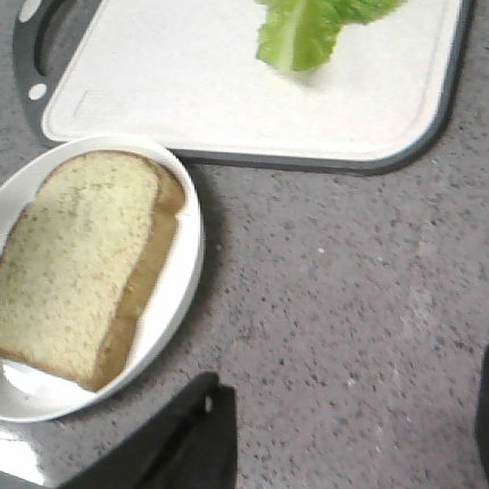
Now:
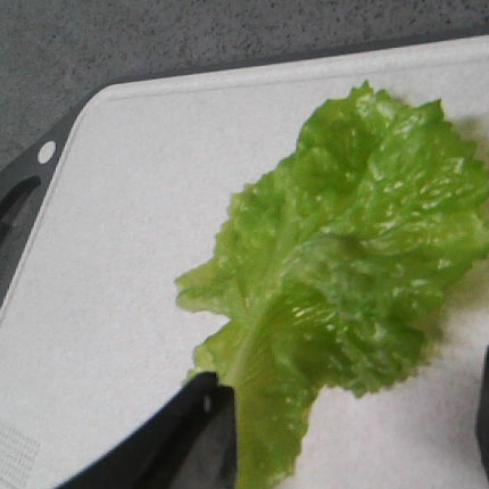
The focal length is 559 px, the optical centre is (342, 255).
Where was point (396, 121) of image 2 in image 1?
out of view
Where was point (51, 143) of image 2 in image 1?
out of view
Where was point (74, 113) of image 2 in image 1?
out of view
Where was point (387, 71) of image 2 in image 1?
out of view
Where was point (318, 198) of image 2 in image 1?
out of view
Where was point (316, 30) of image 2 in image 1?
out of view
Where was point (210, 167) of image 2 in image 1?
out of view
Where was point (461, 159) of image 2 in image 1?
out of view
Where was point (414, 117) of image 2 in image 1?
out of view
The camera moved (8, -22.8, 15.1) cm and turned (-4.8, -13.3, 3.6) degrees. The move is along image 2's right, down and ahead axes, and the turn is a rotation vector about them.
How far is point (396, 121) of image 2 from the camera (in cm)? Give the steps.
Match in image 1: out of view, so can't triangulate
Estimated depth ≈ 18.8 cm
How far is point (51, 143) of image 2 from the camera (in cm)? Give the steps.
Match in image 1: out of view, so can't triangulate
Estimated depth ≈ 34.2 cm
